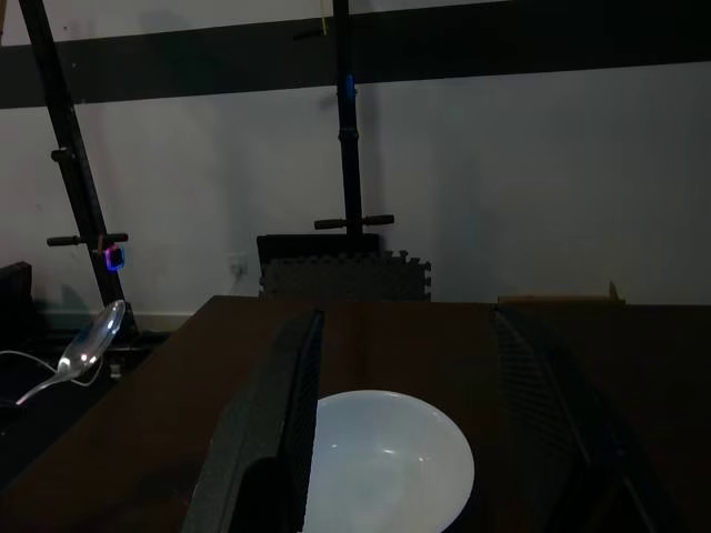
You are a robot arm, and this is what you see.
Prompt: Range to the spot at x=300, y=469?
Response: Depth: 7.4 cm.

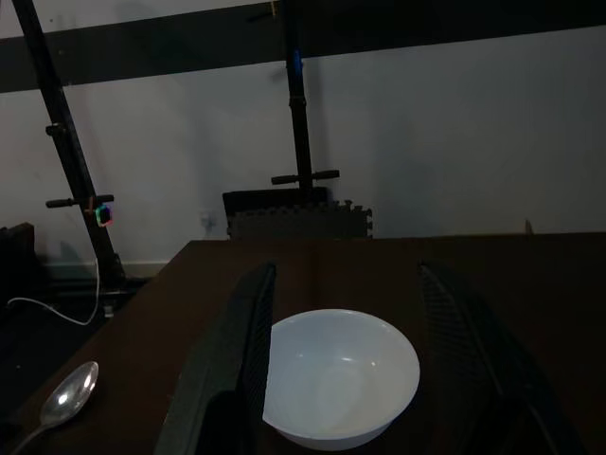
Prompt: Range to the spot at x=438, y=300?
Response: Depth: 9.2 cm.

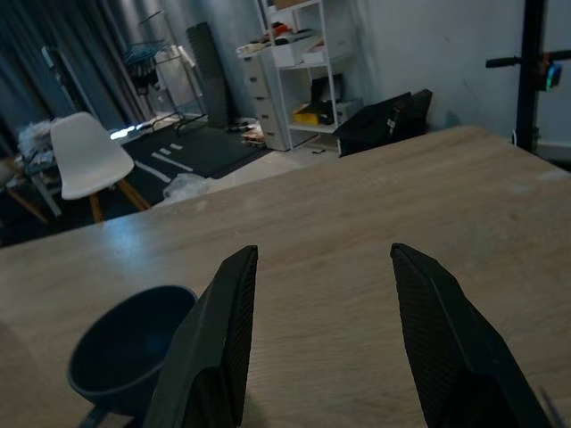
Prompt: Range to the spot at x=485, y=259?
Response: Depth: 31.1 cm.

